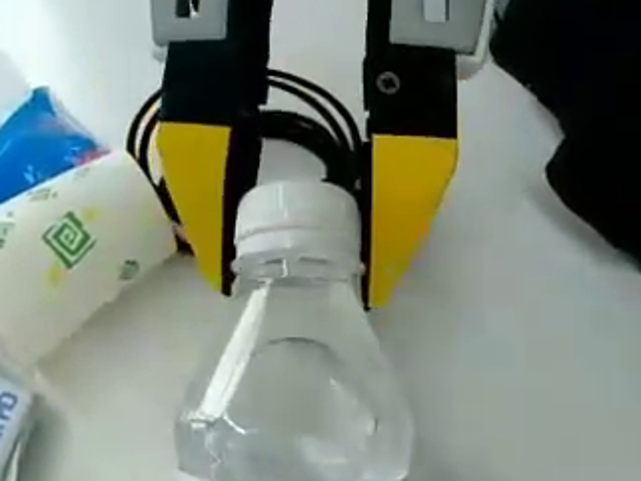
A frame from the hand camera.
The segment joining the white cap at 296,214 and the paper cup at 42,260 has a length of 0.10 m.
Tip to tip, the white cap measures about 0.03 m.
